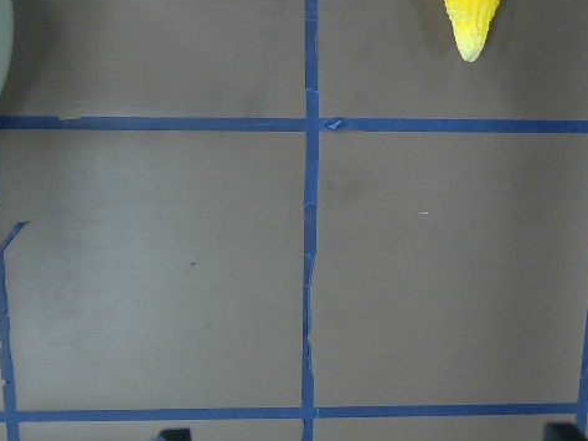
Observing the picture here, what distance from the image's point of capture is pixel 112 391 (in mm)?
480

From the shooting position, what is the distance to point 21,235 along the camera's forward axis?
456mm

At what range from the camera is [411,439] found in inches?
19.23

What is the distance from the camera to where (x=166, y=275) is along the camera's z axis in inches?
18.21

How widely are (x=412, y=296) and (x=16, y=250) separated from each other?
12.37 inches

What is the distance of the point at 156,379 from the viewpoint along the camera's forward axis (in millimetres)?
478

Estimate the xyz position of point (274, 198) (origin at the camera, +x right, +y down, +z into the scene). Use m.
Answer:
(-0.015, -0.017, 0.452)

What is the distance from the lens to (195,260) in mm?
461

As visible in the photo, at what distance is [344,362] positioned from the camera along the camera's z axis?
476 mm

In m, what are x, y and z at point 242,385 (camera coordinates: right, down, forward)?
(-0.043, 0.137, 0.479)

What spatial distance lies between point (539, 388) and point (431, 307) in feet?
0.397

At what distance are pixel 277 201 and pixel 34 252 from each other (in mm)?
193

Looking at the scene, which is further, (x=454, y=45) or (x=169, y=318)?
(x=169, y=318)

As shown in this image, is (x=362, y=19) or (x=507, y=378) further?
(x=507, y=378)

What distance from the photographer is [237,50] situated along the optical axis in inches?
17.04

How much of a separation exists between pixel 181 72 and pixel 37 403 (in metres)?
0.292

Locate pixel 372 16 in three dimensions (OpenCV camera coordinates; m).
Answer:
(0.059, -0.151, 0.429)

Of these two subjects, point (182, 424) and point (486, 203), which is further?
point (182, 424)

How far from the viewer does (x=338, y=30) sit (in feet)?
1.413

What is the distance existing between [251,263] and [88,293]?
5.14 inches

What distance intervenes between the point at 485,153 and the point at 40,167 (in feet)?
1.122
